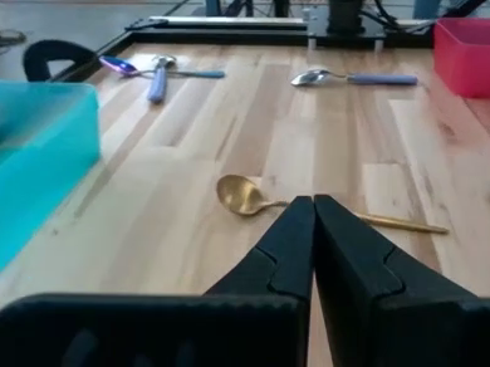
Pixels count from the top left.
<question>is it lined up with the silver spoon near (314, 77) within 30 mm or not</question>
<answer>no</answer>
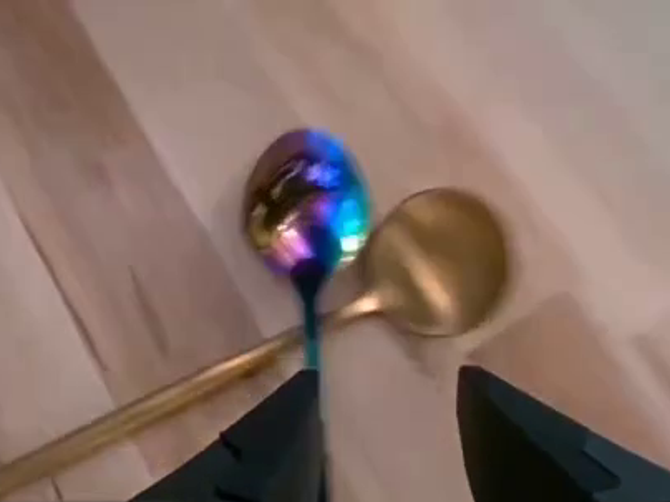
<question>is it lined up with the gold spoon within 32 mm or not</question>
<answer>yes</answer>
